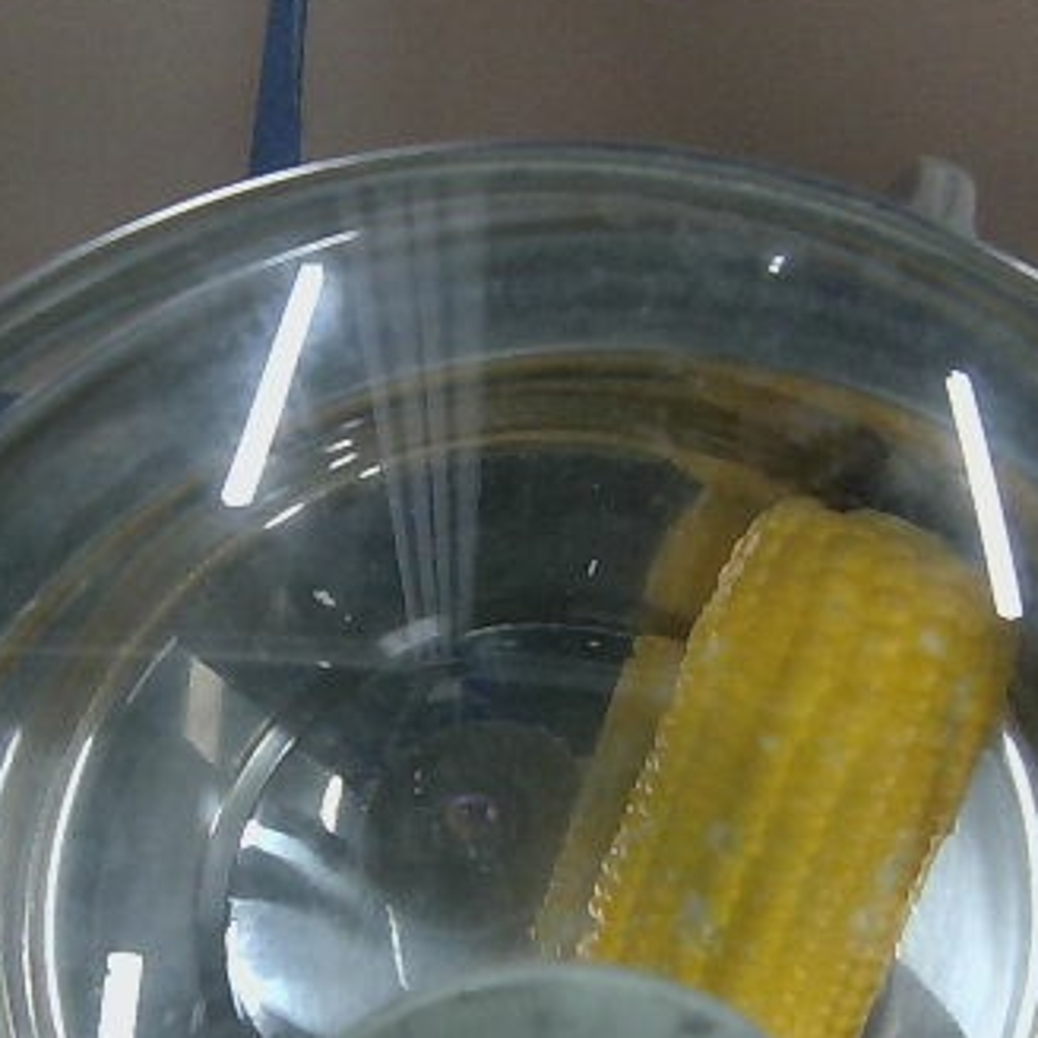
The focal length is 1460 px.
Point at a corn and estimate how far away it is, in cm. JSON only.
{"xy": [824, 767], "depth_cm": 22.5}
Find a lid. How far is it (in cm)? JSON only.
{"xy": [216, 802], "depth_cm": 25.5}
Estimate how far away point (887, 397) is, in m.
0.208
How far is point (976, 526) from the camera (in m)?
0.216
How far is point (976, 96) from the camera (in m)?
0.303
